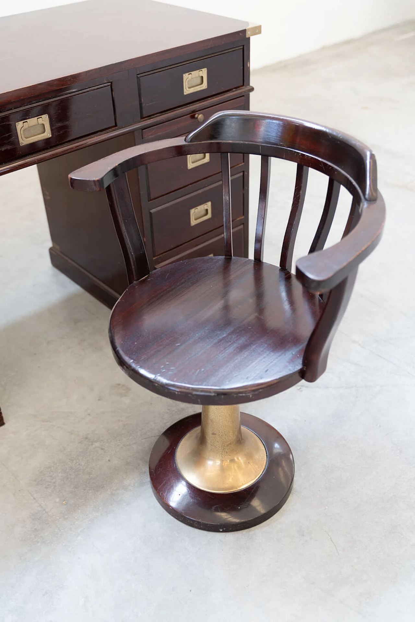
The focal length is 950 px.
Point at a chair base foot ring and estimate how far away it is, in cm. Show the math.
Position in the image: (221, 503)
Opposite edges: (152, 482), (291, 482)
Span in the image = 291 - 152 = 139 px
Physical span: about 32.4 cm
Depth = focal length * physical span / span in the image = 950 * 32.4 / 139 = 221.4 cm
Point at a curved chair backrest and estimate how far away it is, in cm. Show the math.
Position in the image: (268, 145)
Opposite edges: (72, 173), (378, 237)
Span in the image = sqrt((378 - 72)^2 + (237 - 173)^2) = 313 px
Physical span: about 66.8 cm
Depth = focal length * physical span / span in the image = 950 * 66.8 / 313 = 202.7 cm
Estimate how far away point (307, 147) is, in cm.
203.0
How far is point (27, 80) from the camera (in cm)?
218.6
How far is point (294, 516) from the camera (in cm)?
219.4
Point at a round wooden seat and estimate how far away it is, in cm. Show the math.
Position in the image: (214, 329)
Opposite edges: (109, 335), (314, 324)
Span in the image = sqrt((314 - 109)^2 + (335 - 324)^2) = 205 px
Physical span: about 42.8 cm
Depth = focal length * physical span / span in the image = 950 * 42.8 / 205 = 198.3 cm
